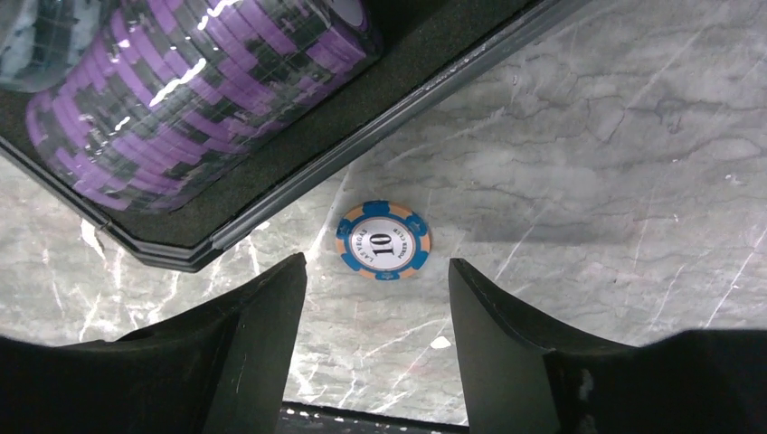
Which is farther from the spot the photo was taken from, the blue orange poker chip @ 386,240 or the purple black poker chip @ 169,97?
The blue orange poker chip
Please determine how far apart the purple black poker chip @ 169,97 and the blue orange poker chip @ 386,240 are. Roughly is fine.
Approximately 109 millimeters
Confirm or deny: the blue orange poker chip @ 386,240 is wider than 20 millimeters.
Yes
